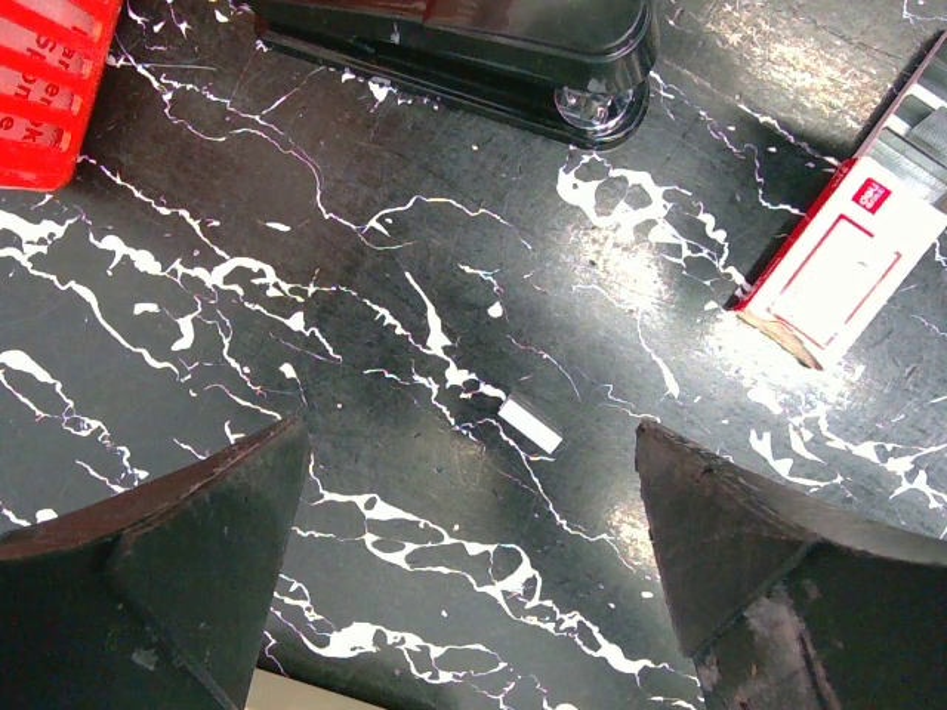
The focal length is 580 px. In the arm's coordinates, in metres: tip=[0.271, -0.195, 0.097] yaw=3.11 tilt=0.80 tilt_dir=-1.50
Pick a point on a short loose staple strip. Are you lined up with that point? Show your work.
Short loose staple strip: pixel (531, 426)
Spot straight below the gripper: (491, 393)
Error right in the picture ≈ 0.016 m
Error up in the picture ≈ -0.013 m
Picture right, in the arm's axes = (cos(yaw), sin(yaw)) = (cos(3.11), sin(3.11)) = (-1.000, 0.032)
Picture up, in the arm's axes = (-sin(yaw), cos(yaw)) = (-0.032, -1.000)
Move = error right * picture right + error up * picture up = 0.016 * (-1.000, 0.032) + (-0.013) * (-0.032, -1.000) = (-0.016, 0.014) m
New position = tip + move = (0.271, -0.195) + (-0.016, 0.014) = (0.255, -0.181) m
Length of the move = sqrt((-0.016)^2 + 0.014^2) = 0.021 m
Lined up (within 0.02 m)? 0.021 >= 0.02, so no
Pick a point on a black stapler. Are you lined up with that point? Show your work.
Black stapler: pixel (489, 51)
Spot straight below the gripper: (491, 393)
Error right in the picture ≈ 0.002 m
Error up in the picture ≈ 0.108 m
Picture right, in the arm's axes = (cos(yaw), sin(yaw)) = (cos(3.11), sin(3.11)) = (-1.000, 0.032)
Picture up, in the arm's axes = (-sin(yaw), cos(yaw)) = (-0.032, -1.000)
Move = error right * picture right + error up * picture up = 0.002 * (-1.000, 0.032) + 0.108 * (-0.032, -1.000) = (-0.005, -0.108) m
New position = tip + move = (0.271, -0.195) + (-0.005, -0.108) = (0.266, -0.303) m
Length of the move = sqrt((-0.005)^2 + (-0.108)^2) = 0.108 m
Lined up (within 0.02 m)? 0.108 >= 0.02, so no
